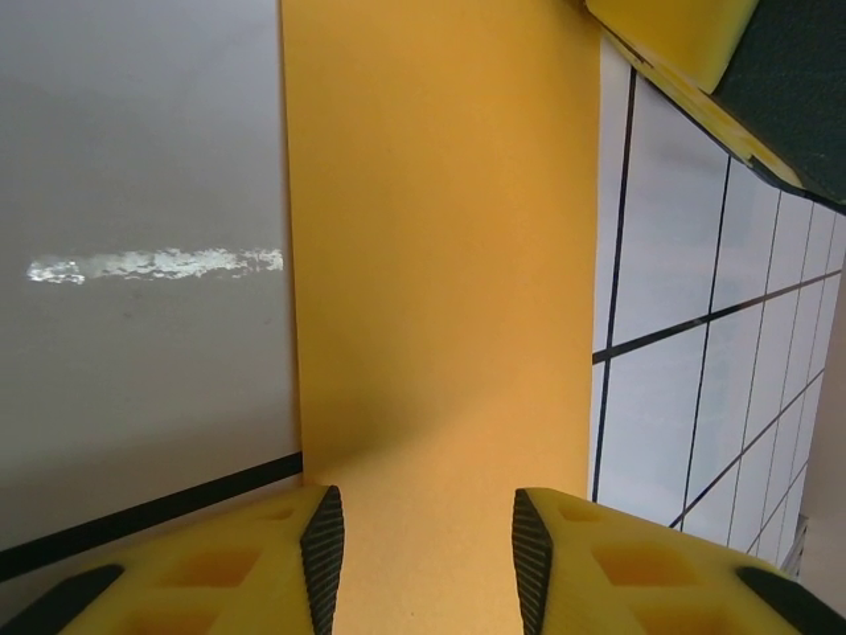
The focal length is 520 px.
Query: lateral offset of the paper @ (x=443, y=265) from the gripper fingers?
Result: Right 0.3 centimeters.
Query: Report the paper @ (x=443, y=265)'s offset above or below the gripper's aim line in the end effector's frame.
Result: Up 3.4 centimeters.
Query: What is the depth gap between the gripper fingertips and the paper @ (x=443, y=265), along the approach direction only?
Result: 3.5 centimeters.
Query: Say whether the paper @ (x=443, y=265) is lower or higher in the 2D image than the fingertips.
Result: Higher.
